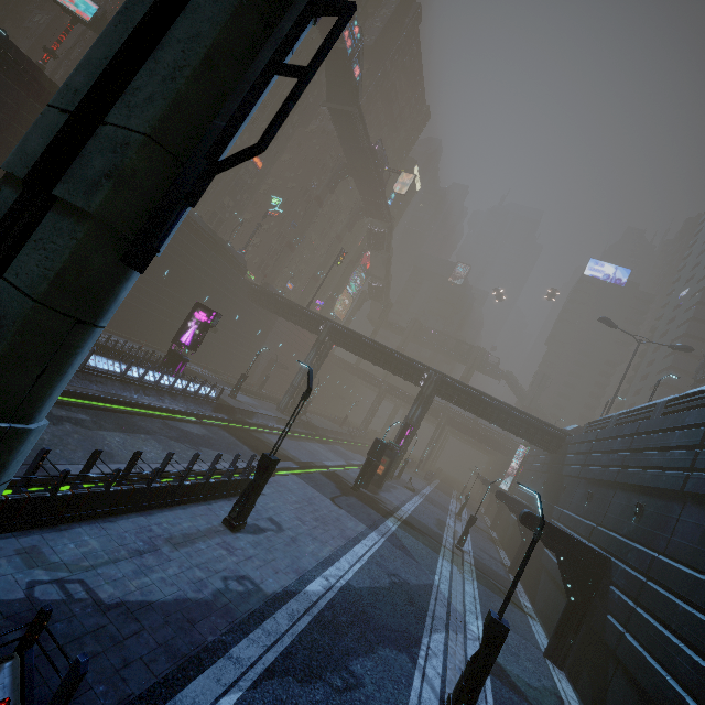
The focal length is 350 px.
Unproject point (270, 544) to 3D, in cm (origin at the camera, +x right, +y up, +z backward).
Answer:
(-267, -626, -1148)

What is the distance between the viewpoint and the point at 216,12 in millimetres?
3566

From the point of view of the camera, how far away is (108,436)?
15.1 metres

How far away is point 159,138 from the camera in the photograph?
3350 millimetres

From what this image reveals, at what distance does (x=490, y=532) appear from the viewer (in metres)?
40.1

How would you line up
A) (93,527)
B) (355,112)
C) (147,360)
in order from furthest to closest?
(355,112), (147,360), (93,527)

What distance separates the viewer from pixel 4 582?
5805 mm

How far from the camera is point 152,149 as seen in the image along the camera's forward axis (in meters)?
3.34

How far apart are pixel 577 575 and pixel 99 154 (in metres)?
20.3

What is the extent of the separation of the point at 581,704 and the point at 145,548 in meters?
15.8

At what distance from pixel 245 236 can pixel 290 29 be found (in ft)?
203

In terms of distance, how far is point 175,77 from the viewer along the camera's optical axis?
11.3ft

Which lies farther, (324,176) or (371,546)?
(324,176)

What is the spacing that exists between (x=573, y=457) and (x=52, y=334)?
1244 inches

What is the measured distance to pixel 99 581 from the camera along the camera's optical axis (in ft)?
22.2

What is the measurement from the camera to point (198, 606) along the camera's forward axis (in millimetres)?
7492

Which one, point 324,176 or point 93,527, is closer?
point 93,527

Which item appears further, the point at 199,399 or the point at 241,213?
the point at 241,213

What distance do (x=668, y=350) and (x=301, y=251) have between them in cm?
6773

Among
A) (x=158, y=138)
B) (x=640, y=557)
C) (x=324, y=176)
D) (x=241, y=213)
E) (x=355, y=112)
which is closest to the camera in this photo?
(x=158, y=138)

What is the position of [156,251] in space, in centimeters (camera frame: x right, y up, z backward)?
(-187, 96, -337)

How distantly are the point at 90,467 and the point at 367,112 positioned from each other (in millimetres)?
79006

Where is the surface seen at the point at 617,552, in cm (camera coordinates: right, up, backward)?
(1107, -836, -1473)
